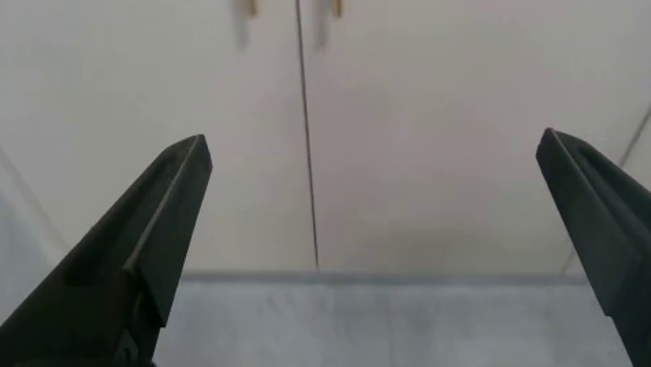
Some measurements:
1. Compute the depth of the surface at (309, 212) in camera coordinates. (Unit: cm) Roughly is fine.
65 centimeters
2. Tell me if the floor at (359, 340) is nearer to the camera than 60 centimeters.
No
3. At what distance from the camera does the double cupboard doors at (456, 78) appear in cm? Roughly is fine.
48 centimeters
4. Does the surface at (62, 141) fall at a range of less than 24 centimeters from the camera?
No
5. What's the camera's distance to the surface at (436, 121) in cm? Roughly is fine.
52 centimeters
6. Which one's nearer, the surface at (353, 270) or the surface at (458, 144)?
The surface at (458, 144)
7. Work out how far the surface at (404, 155) is from the camera's viewpoint. (Unit: cm) Roughly is fine.
56 centimeters
